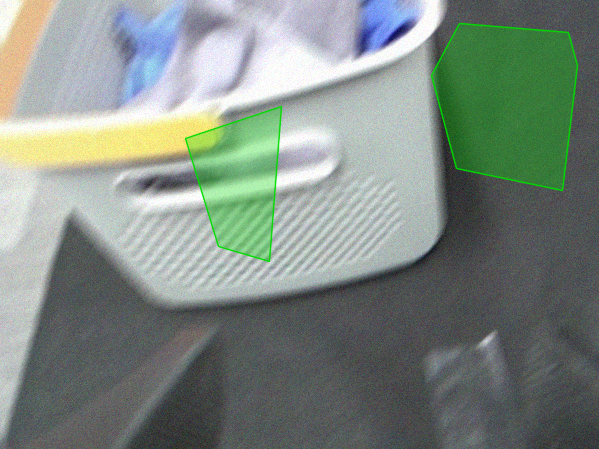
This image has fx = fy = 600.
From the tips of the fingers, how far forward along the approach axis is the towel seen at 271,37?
41.1 centimeters.

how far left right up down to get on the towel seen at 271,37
Left by 7.7 centimeters, up by 3.0 centimeters.

